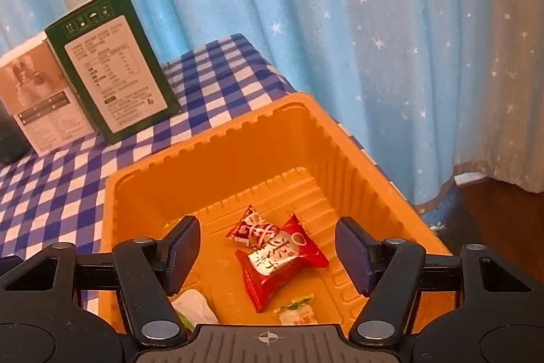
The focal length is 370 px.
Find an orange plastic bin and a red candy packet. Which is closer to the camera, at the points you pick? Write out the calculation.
Orange plastic bin: at (283, 158), depth: about 35.9 cm
Red candy packet: at (288, 251), depth: about 25.0 cm
Depths: 25.0 < 35.9
Answer: red candy packet
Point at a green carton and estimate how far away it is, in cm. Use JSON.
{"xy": [100, 45], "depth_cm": 44.7}
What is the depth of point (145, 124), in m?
0.520
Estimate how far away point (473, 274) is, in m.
0.070
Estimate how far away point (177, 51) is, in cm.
78.3
